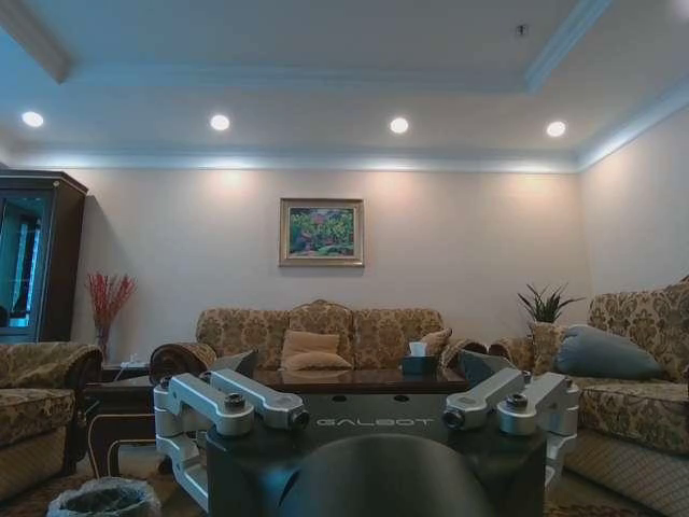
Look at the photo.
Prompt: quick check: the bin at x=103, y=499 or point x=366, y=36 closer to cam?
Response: I'd say the bin at x=103, y=499.

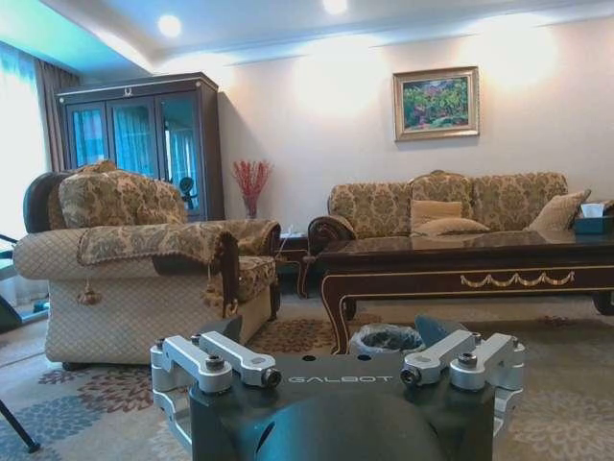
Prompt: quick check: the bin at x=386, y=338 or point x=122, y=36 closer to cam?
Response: I'd say the bin at x=386, y=338.

